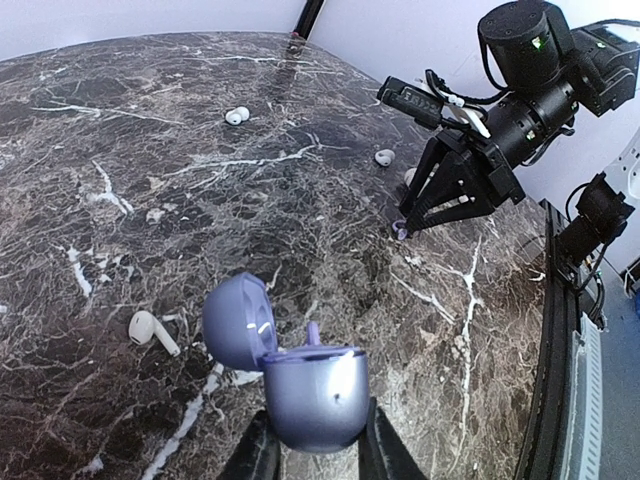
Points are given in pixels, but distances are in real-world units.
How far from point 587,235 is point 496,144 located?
333 mm

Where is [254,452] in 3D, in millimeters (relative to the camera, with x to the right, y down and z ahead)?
(-13, 48, 68)

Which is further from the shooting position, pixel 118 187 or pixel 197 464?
pixel 118 187

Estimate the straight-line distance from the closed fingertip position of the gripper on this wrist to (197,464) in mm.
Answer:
92

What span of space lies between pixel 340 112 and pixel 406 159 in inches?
4.62

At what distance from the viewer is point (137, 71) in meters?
0.357

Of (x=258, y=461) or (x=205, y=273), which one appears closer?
(x=258, y=461)

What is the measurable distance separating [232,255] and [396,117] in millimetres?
439

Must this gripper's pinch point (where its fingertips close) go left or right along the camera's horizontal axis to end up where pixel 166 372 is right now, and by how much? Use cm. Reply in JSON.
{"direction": "left", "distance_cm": 8.0}

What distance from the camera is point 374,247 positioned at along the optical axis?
11.63 inches

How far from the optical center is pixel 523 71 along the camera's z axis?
0.211 metres

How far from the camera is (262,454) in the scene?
0.224 ft

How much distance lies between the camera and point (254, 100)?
0.403m

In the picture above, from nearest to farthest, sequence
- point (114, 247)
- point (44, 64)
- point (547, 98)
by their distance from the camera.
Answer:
point (114, 247) → point (547, 98) → point (44, 64)

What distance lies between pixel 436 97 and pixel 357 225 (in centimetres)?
13.2

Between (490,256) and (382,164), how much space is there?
0.170 metres

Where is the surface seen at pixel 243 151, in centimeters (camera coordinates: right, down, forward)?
(-6.6, -8.7, 31.8)

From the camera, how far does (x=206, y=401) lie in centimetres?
16.1

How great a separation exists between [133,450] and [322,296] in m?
0.157

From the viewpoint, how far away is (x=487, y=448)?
196 mm

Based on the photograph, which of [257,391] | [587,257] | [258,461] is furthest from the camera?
[587,257]

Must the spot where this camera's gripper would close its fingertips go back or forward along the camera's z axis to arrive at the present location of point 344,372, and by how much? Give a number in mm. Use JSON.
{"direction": "back", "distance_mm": 18}

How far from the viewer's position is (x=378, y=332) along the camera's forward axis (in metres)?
0.235

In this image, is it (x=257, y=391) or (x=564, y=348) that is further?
(x=564, y=348)

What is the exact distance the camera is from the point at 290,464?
0.153m

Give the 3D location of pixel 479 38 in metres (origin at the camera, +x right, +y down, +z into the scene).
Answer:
(0.139, -0.168, 0.226)

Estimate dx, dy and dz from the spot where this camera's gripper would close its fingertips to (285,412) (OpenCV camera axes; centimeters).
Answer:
(-0.9, -1.5, -2.0)
